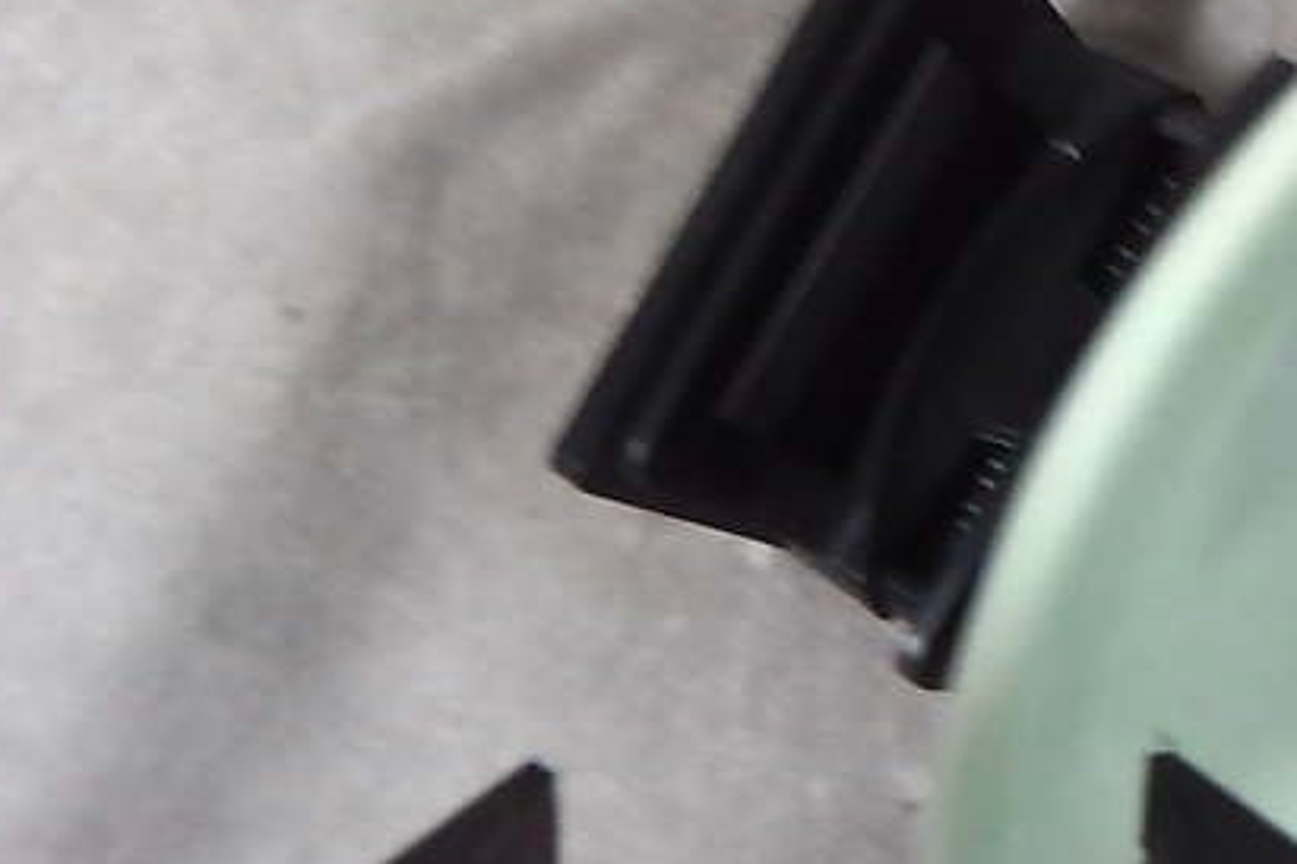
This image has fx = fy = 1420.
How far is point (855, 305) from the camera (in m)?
0.26
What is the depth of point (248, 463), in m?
0.38
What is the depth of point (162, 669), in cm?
38.2
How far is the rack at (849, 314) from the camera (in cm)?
26.2
